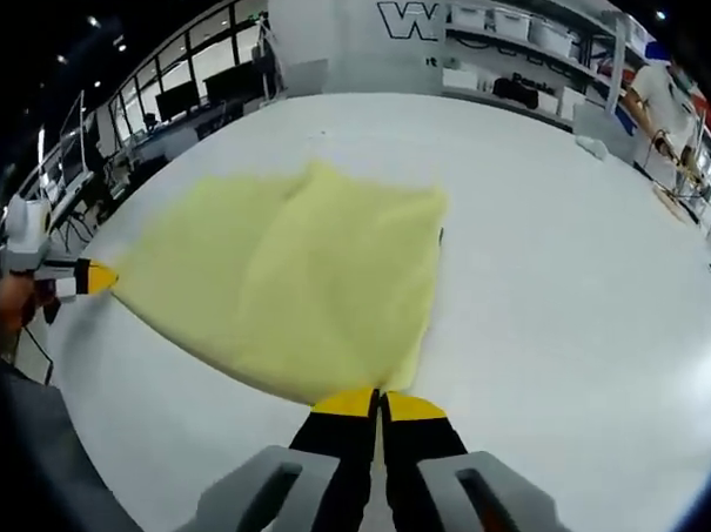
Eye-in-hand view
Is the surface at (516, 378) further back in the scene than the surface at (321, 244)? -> No.
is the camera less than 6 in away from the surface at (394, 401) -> Yes.
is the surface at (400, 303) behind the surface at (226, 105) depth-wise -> No.
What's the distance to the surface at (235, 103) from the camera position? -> 68 in.
